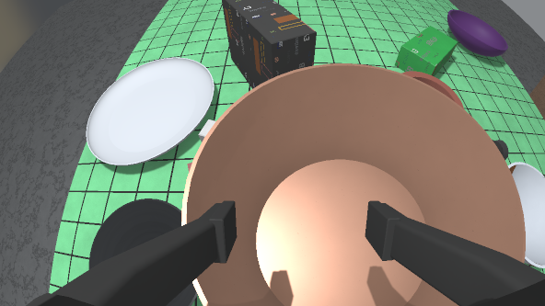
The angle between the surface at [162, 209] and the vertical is 44 deg.
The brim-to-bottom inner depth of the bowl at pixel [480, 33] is 0.043 m.
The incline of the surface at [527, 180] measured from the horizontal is 60 deg.
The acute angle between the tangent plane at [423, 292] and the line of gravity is 19 deg.
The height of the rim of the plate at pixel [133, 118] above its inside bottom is 0.018 m.
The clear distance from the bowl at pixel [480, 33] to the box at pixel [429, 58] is 0.053 m.
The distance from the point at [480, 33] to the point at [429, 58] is 0.314 m.
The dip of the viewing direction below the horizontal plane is 57 deg.
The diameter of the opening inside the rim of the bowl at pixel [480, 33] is 0.145 m.
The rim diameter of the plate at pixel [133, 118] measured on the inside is 0.192 m.
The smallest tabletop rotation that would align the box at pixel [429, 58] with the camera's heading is 51 deg.
